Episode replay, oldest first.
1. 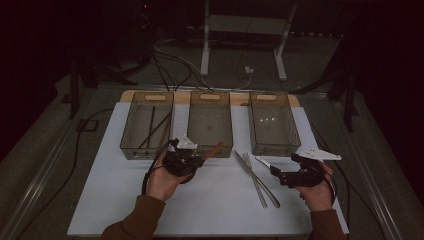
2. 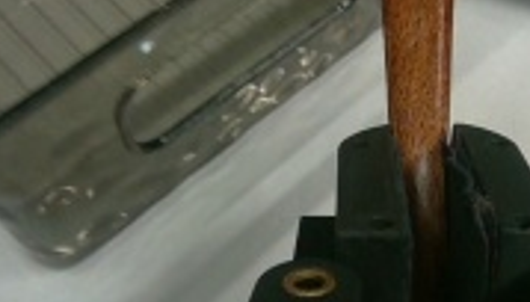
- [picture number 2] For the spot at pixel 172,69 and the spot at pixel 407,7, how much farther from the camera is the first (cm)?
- 12.5cm
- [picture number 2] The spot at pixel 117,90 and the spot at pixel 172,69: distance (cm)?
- 7.7cm
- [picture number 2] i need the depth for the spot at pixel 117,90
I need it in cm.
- 14.4cm
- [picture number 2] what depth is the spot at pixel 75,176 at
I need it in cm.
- 15.7cm
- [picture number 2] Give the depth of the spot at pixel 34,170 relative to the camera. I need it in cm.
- 14.3cm
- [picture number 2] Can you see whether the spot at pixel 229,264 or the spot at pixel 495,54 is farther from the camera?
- the spot at pixel 495,54
